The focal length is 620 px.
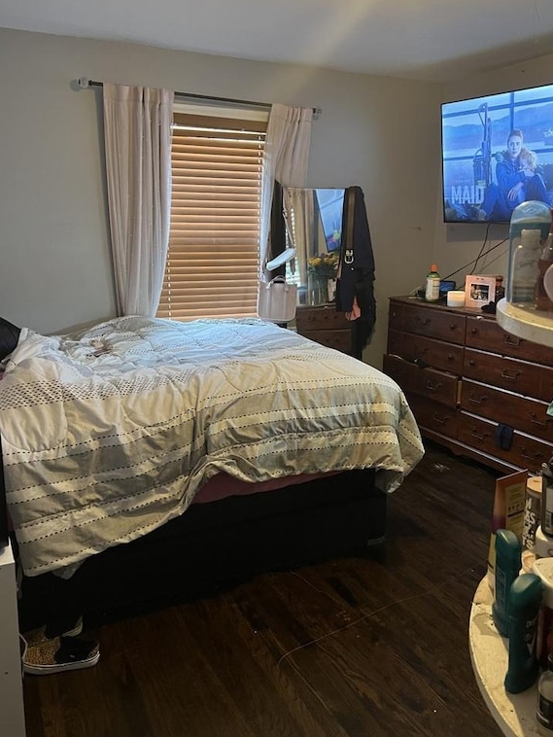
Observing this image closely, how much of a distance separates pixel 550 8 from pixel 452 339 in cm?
175

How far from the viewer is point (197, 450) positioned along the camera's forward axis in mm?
2253

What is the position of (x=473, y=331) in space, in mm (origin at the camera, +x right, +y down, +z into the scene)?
(1141, -217, 3608)

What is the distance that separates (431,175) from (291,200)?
47.6 inches

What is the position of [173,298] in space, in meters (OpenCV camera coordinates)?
(-0.64, -0.44, 3.90)

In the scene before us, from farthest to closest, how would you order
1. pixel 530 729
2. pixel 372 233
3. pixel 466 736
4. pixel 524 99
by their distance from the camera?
pixel 372 233 → pixel 524 99 → pixel 466 736 → pixel 530 729

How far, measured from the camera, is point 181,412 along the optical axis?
2228 mm

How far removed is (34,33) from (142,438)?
239cm

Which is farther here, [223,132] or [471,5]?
[223,132]

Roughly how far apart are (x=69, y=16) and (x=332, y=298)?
2165 millimetres

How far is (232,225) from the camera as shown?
396 centimetres

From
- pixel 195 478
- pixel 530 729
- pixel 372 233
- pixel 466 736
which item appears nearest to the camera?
pixel 530 729

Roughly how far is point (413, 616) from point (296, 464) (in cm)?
71

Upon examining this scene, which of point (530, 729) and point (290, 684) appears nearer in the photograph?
point (530, 729)

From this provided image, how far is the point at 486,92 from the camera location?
4027 millimetres

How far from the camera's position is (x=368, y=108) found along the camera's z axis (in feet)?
13.7

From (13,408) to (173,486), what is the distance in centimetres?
60

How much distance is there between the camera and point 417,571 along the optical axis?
262 cm

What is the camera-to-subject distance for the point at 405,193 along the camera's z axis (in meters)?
4.44

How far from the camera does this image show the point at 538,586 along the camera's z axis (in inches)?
32.9

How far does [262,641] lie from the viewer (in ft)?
7.19

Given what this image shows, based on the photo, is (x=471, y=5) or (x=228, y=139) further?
(x=228, y=139)

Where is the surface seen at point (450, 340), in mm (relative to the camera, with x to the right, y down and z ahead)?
(1055, -169, 3784)
